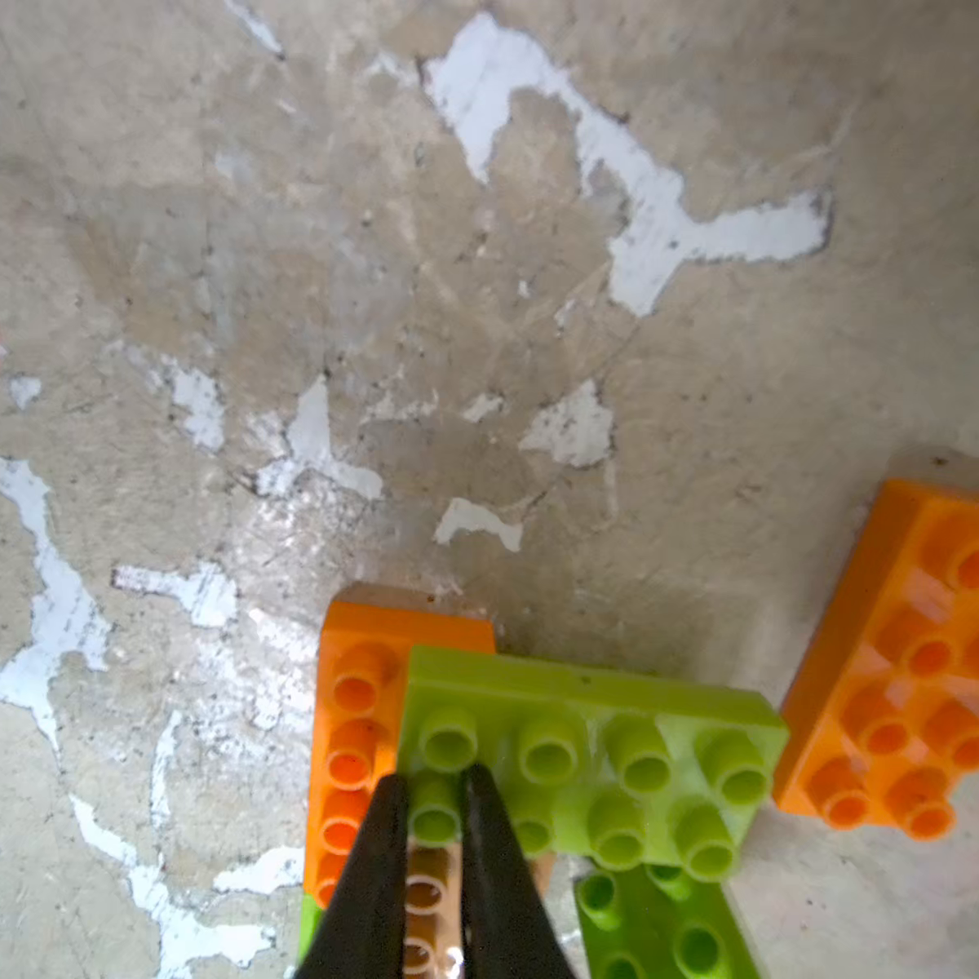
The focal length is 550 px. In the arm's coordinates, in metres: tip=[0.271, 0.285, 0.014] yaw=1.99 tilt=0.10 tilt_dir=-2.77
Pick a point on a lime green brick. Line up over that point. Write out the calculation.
Lime green brick: at (591, 764)
Spot straight below the gripper: (433, 800)
Error right in the image ≈ 0.027 m
Error up in the image ≈ 0.008 m
Image right, in the arm's axes = (cos(yaw), sin(yaw)) = (cos(1.99), sin(1.99)) = (-0.407, 0.913)
Image up, in the arm's axes = (-sin(yaw), cos(yaw)) = (-0.913, -0.407)
Move = error right × image right + error up × image up = 0.027 × (-0.407, 0.913) + 0.008 × (-0.913, -0.407) = (-0.018, 0.021) m
Target = tip + move = (0.271, 0.285) + (-0.018, 0.021) = (0.253, 0.306) m
Length of the move = √((-0.018)² + 0.021²) = 0.028 m
Lined up already (within 0.02 m)? 0.028 ≥ 0.02, so no
